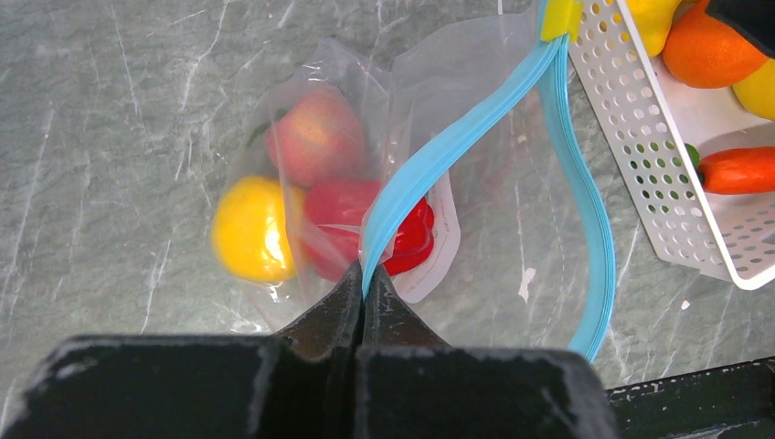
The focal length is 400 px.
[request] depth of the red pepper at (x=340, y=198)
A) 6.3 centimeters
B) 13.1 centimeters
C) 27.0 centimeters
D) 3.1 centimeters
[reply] C)
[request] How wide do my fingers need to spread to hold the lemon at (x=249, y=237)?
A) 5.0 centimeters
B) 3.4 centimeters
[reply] A)
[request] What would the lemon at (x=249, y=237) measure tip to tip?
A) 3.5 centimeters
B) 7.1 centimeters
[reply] B)
